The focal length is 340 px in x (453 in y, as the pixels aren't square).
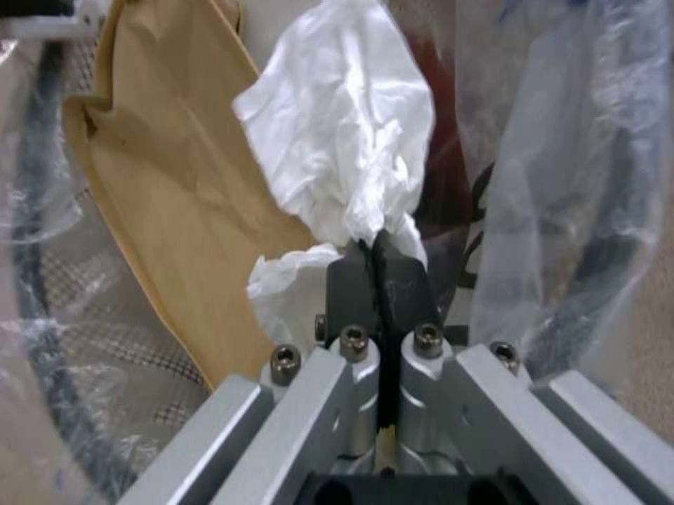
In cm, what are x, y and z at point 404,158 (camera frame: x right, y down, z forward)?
(2.7, -2.8, 13.9)

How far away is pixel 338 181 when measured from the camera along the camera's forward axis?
0.139 m

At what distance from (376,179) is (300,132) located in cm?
3.5

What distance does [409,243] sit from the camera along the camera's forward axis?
0.134m

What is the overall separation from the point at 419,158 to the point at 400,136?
0.010 meters

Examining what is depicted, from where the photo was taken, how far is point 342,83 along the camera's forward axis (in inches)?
5.34

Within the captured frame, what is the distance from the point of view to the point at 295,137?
0.140 m

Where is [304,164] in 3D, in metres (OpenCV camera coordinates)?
(-0.014, -0.026, 0.140)

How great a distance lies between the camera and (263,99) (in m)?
0.137

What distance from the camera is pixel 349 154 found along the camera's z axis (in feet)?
0.443

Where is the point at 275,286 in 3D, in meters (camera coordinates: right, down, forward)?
(-0.025, 0.011, 0.133)

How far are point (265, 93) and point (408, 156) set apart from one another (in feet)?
0.199

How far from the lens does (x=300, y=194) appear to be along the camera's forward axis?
0.141 m

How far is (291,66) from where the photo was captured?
13.8 centimetres

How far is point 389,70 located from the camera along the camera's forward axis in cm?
13.9

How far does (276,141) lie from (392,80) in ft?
0.165
